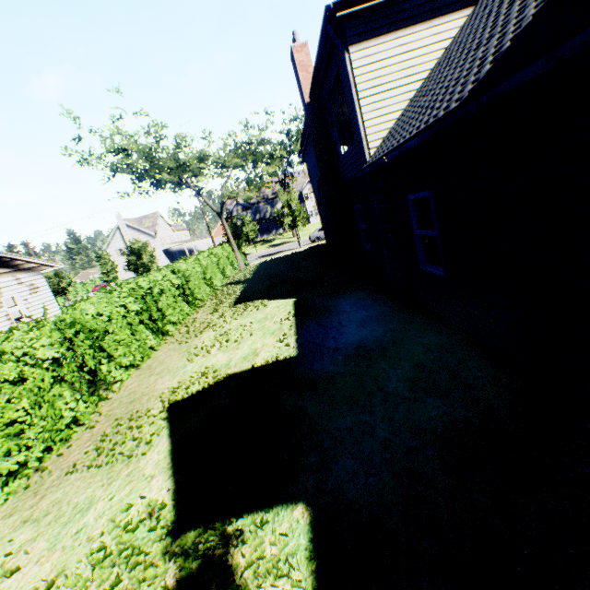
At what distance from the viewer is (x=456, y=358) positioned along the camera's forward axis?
470 centimetres

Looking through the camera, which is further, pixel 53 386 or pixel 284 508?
pixel 53 386

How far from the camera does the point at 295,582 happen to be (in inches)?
98.1

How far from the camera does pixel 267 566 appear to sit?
8.88 ft

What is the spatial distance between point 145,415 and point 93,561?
2.95 metres

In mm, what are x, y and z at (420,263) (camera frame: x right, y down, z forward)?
(2718, -687, 6371)

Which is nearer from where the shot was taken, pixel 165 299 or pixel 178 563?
pixel 178 563

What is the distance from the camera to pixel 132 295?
980 cm

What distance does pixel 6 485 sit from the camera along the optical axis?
484 centimetres

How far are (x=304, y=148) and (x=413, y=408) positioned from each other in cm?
1909

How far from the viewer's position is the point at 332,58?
8453 mm

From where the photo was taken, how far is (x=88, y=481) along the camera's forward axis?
4.57 meters

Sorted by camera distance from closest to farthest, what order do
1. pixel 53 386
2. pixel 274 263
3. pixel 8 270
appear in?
pixel 53 386 < pixel 8 270 < pixel 274 263

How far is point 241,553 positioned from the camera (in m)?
2.86

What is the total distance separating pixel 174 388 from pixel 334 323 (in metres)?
4.11

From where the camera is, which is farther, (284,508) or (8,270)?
(8,270)

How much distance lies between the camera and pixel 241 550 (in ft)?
9.37

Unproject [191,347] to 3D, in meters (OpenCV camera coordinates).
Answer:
(-3.27, 1.64, 9.30)

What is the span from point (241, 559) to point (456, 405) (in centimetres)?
295

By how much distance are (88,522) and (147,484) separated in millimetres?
733

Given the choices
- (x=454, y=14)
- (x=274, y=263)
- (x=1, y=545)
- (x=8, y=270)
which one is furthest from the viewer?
(x=274, y=263)

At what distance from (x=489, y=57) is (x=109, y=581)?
277 inches

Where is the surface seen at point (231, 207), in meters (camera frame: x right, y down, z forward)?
(-12.68, -17.49, 59.22)
